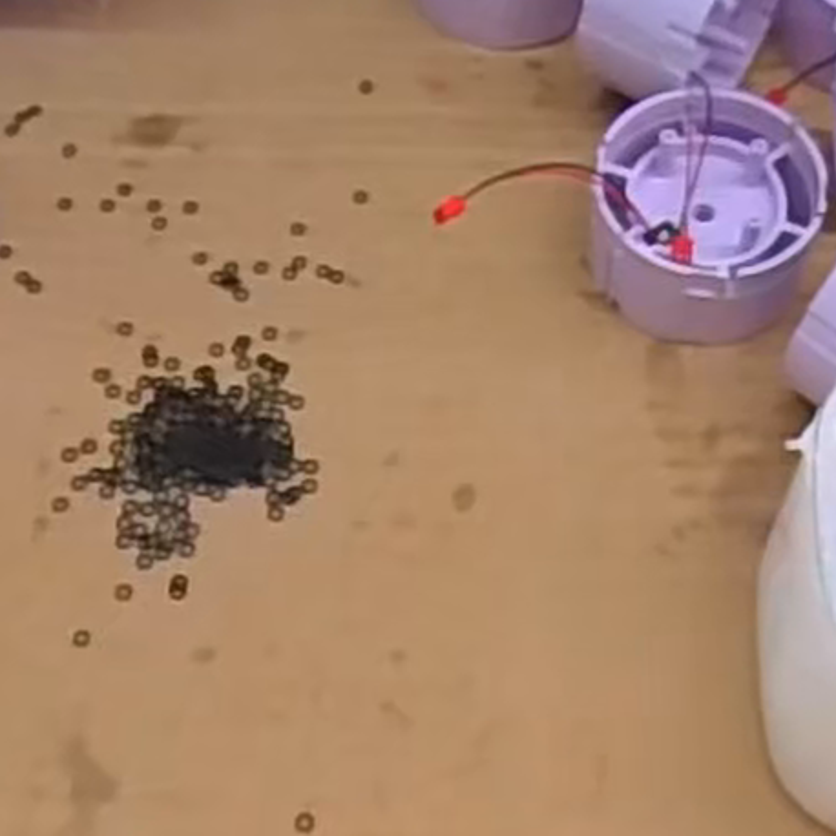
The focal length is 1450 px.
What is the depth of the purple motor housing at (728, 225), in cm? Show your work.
Endpoints: (708, 89), (708, 343)
True span: about 5.2 cm
Span in pixels = 343 - 89 = 254 px
Distance from the camera = focal length * true span / span in pixels = 1450 * 5.2 / 254 = 29.7 cm
